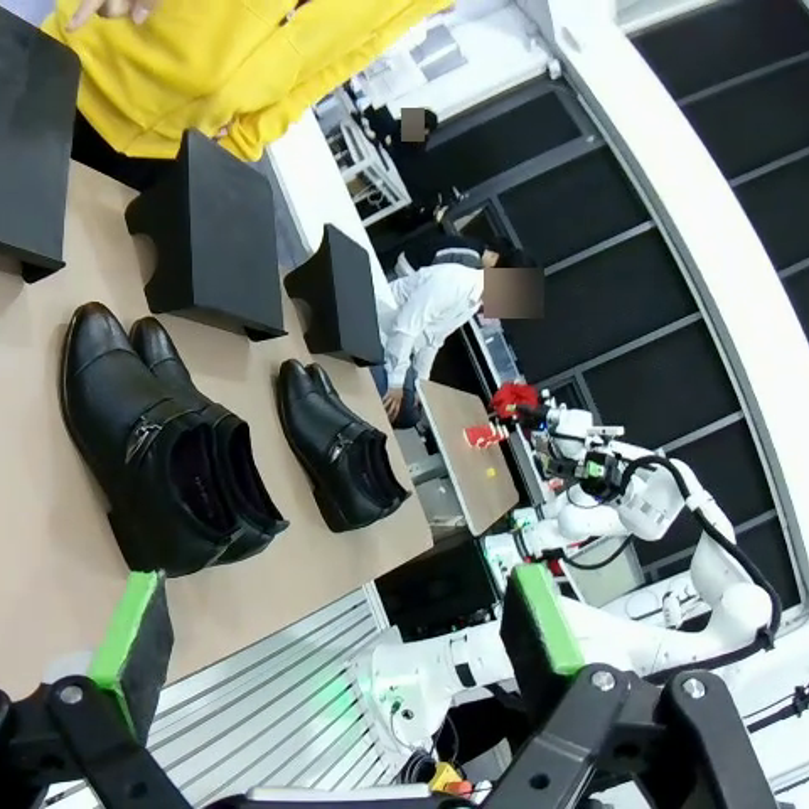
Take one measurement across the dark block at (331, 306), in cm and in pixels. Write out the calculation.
Real size: about 22.1 cm
Opposite edges: (322, 239), (339, 357)
Size in pixels = sqrt((339 - 322)^2 + (357 - 239)^2) = 119 px
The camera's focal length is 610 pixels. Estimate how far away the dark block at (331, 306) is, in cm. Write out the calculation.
Distance from the camera = focal length * real size / size in pixels = 610 * 22.1 / 119 = 113.3 cm
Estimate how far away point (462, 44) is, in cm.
458.5
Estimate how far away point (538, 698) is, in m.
0.110
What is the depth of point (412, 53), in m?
4.654
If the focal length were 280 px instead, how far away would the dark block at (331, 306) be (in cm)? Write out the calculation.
Distance from the camera = focal length * real size / size in pixels = 280 * 22.1 / 119 = 52.0 cm
